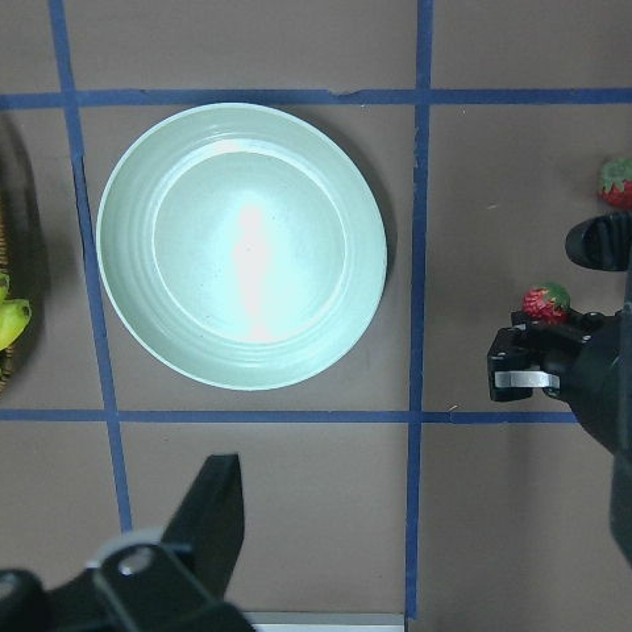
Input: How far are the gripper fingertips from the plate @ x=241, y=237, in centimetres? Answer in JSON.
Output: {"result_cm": 31.2}
